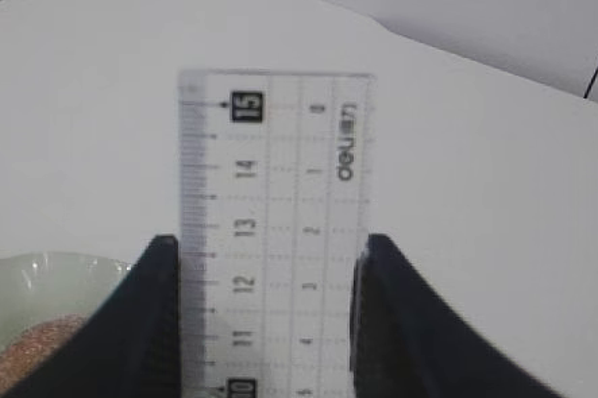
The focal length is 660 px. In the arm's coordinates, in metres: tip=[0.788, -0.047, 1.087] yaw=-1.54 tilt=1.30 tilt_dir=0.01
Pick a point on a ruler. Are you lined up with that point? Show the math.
Ruler: pixel (274, 143)
Spot straight below the gripper: (266, 253)
Error right in the picture ≈ 0.000 m
Error up in the picture ≈ 0.009 m
Picture right, in the arm's axes = (cos(yaw), sin(yaw)) = (cos(-1.54), sin(-1.54)) = (0.031, -1.000)
Picture up, in the arm's axes = (-sin(yaw), cos(yaw)) = (1.000, 0.031)
Move = error right × picture right + error up × picture up = 0.000 × (0.031, -1.000) + 0.009 × (1.000, 0.031) = (0.009, 0.000) m
Goal = tip + move = (0.788, -0.047) + (0.009, 0.000) = (0.797, -0.047) m
Length of the move = √(0.009² + 0.000²) = 0.009 m
Lined up (within 0.02 m)? 0.009 < 0.02, so yes
